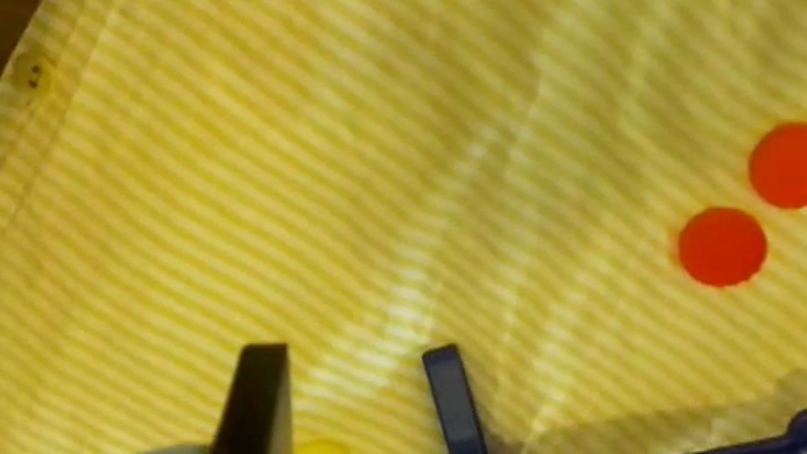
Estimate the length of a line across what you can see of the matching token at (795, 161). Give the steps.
Physical size ≈ 3.3 cm
Edges: (795, 122), (795, 209)
Size in the image = 209 − 122 = 87 px
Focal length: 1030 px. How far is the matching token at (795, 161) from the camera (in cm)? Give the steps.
Depth = focal length × physical size ÷ size in the image = 1030 × 3.3 ÷ 87 = 39.1 cm
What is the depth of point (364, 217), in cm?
38.8
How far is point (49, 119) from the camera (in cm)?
38.9
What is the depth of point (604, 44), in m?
0.358
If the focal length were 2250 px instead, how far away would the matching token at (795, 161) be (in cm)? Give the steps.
Depth = focal length × physical size ÷ size in the image = 2250 × 3.3 ÷ 87 = 85.3 cm
